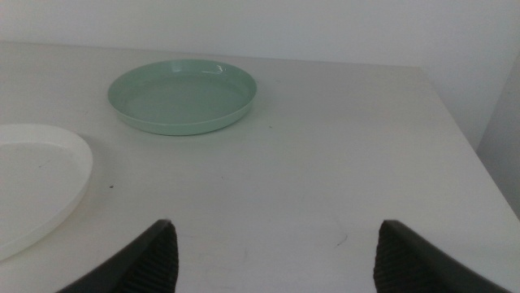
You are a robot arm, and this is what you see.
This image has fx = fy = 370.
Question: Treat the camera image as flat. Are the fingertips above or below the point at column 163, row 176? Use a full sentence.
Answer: The fingertips appear below the point at column 163, row 176 in the camera image.

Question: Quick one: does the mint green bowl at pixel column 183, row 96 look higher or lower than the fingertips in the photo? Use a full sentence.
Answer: In the photo, the mint green bowl at pixel column 183, row 96 appears higher than the fingertips.

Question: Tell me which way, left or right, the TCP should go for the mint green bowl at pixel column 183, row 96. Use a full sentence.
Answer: To grasp the mint green bowl at pixel column 183, row 96, the jaws have to slide left.

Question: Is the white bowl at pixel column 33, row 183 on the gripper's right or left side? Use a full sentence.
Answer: To grasp the white bowl at pixel column 33, row 183, the jaws have to slide left.

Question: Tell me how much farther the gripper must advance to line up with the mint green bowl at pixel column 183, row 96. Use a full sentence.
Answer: Only counting the approach direction, the mint green bowl at pixel column 183, row 96 is forward of the fingertip plane by 37.8 centimetres.

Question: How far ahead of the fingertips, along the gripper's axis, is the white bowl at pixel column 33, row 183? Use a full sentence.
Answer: Counting only the direction the gripper points, the white bowl at pixel column 33, row 183 is ahead of the jaw tips by 20.4 centimetres.

